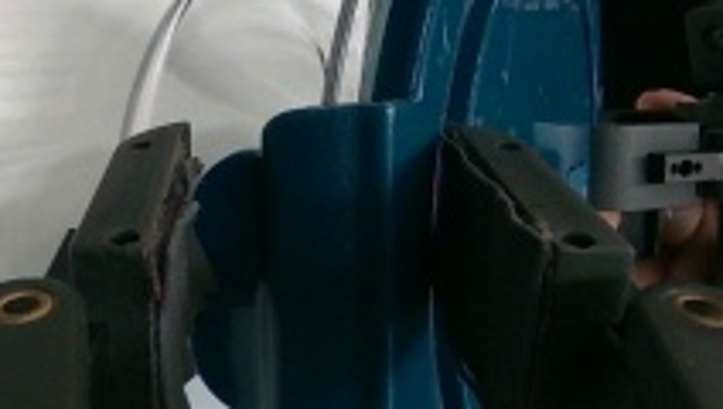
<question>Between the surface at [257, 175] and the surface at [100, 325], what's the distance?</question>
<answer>Roughly 37 mm</answer>
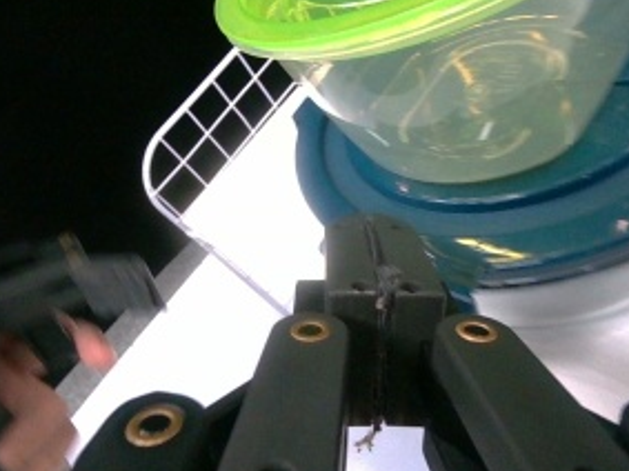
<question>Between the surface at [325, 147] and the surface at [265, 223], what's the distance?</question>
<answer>Roughly 104 mm</answer>
